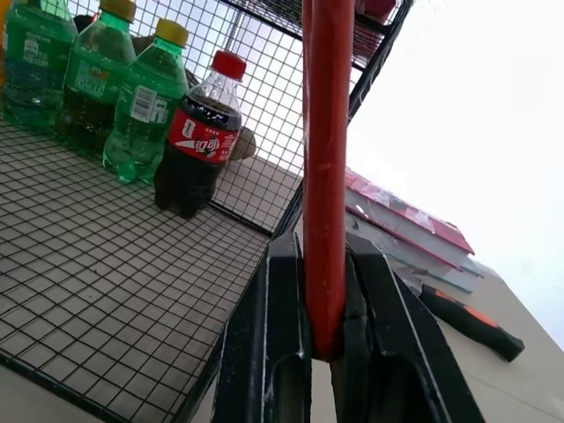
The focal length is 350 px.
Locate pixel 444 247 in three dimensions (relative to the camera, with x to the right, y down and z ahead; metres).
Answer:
(0.234, 0.054, 0.493)

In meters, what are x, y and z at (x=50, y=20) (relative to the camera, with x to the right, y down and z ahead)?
(-0.206, -0.169, 0.307)

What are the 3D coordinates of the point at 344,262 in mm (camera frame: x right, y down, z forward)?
(12, 10, 63)

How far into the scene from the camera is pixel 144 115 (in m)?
0.32

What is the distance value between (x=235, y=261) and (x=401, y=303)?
0.27 metres

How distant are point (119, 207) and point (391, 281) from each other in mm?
298

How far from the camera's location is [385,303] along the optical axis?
6.4 centimetres

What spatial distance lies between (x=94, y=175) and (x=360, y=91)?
29.0cm

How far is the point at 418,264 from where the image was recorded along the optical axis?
507mm

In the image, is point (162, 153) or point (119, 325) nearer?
point (119, 325)

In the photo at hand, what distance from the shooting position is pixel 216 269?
0.30m

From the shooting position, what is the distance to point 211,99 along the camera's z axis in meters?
0.30

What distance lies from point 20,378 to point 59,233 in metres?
0.12

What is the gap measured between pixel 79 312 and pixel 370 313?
19.4 cm

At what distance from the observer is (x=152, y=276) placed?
255 mm

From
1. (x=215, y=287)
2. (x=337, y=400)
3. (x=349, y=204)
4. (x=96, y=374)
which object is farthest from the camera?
(x=349, y=204)

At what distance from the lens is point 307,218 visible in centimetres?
6.1

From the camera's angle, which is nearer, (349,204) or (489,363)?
(489,363)

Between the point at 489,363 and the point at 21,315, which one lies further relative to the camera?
the point at 489,363

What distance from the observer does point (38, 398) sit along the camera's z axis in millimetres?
148

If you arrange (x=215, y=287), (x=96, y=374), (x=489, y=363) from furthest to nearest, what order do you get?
(x=489, y=363) > (x=215, y=287) > (x=96, y=374)

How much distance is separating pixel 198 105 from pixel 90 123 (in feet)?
0.41

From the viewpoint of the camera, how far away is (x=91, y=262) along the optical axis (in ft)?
0.78
